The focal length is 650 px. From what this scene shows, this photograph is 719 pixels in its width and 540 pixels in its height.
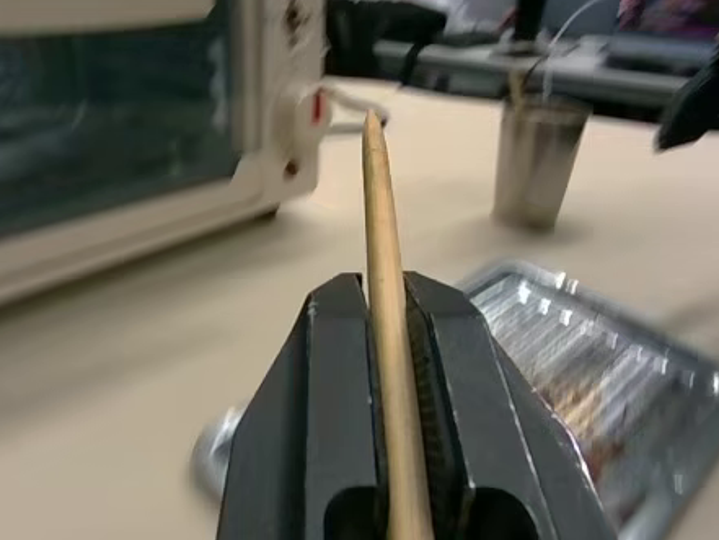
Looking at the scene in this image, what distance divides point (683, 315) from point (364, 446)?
0.37m

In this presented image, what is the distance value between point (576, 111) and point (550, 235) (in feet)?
0.30

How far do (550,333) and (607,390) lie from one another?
0.05 meters

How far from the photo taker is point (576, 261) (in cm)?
44.5

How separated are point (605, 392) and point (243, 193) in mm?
238

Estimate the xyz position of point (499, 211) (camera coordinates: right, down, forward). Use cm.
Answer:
(10.6, -4.5, 49.6)

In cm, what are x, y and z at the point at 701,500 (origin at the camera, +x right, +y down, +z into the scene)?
(13.2, 8.9, 25.5)

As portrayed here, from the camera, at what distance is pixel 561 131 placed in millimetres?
445

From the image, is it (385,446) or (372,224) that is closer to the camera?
(385,446)

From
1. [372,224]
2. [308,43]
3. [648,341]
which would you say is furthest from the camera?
[308,43]

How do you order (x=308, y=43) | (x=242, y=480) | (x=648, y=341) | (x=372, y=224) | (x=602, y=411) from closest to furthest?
1. (x=242, y=480)
2. (x=372, y=224)
3. (x=602, y=411)
4. (x=648, y=341)
5. (x=308, y=43)

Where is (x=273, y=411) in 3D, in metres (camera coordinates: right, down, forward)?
(-0.009, 0.015, 0.069)

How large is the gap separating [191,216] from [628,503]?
27.2cm

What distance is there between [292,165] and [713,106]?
10.01 inches

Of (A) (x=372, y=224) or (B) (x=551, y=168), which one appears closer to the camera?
(A) (x=372, y=224)

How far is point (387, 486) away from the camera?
64 millimetres

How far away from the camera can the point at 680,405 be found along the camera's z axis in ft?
0.99

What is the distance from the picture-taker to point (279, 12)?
0.39 meters

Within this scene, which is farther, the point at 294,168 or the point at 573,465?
the point at 294,168

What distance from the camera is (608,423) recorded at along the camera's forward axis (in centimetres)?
28.7

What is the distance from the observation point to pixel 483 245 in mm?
461

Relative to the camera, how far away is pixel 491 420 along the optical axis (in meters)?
0.07

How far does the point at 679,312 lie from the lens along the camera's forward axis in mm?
388
